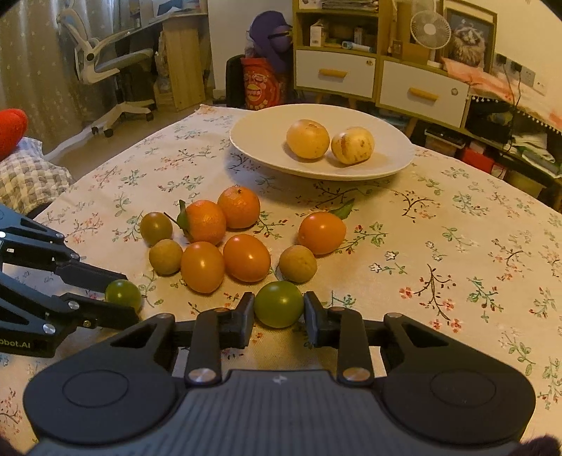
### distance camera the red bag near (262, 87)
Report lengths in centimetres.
roughly 120 cm

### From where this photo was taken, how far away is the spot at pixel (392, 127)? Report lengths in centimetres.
roughly 30 cm

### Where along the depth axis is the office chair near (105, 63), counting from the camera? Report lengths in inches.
roughly 43 in

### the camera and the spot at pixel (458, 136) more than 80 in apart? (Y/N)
N

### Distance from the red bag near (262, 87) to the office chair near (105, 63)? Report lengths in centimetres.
roughly 107 cm

